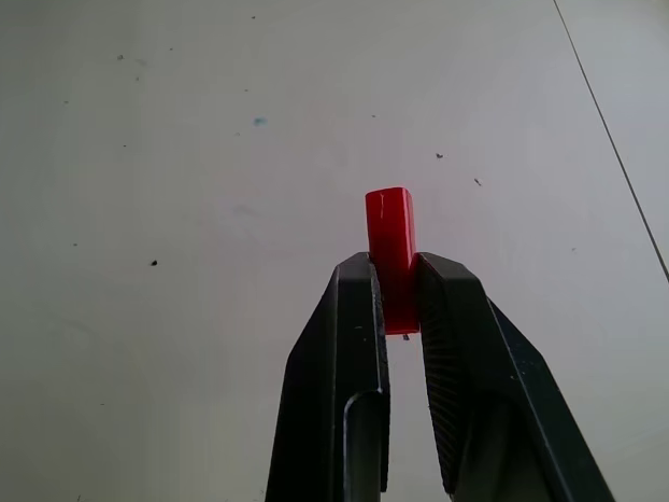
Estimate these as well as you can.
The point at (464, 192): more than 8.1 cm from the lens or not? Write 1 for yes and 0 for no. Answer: 1
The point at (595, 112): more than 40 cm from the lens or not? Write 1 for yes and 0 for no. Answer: 0
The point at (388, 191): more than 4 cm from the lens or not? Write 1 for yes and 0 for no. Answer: 1
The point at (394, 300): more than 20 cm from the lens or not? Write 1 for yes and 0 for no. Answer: 0
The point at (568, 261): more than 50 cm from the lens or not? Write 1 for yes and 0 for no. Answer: 0
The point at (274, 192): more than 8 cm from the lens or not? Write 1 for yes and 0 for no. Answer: 1
